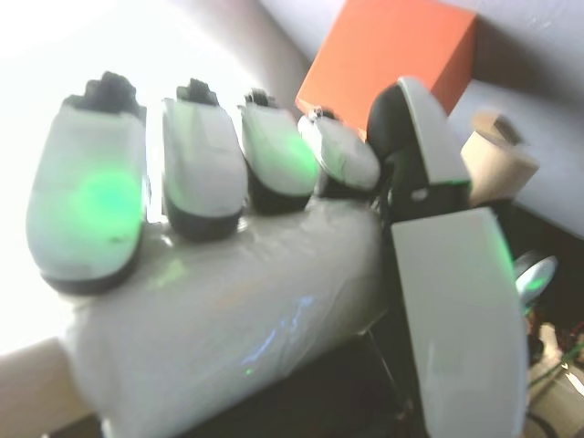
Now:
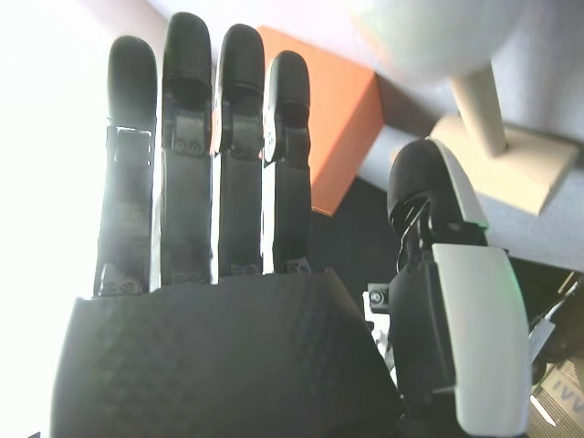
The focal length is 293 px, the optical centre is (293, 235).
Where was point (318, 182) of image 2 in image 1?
hidden
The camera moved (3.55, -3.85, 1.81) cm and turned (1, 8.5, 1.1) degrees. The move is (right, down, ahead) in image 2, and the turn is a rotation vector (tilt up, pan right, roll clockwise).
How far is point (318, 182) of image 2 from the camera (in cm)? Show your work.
In image 1: hidden, so can't triangulate
Estimated depth ≈ 20.2 cm
